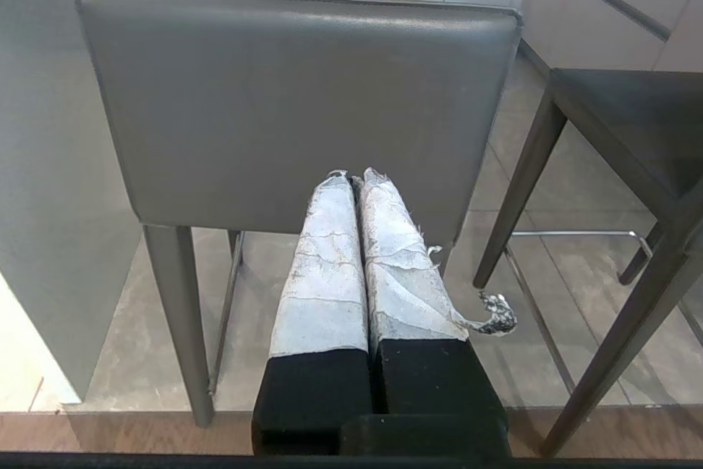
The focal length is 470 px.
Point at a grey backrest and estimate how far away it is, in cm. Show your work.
Position in the image: (270, 90)
Endpoints: (103, 100), (489, 127)
Apparent size = √((489 - 103)² + (127 - 100)²) = 387 px
Actual size ≈ 35.2 cm
Depth = focal length × actual size / apparent size = 470 × 35.2 / 387 = 42.7 cm
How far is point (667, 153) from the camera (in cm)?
60.4
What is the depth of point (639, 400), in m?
0.938
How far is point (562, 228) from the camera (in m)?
1.302
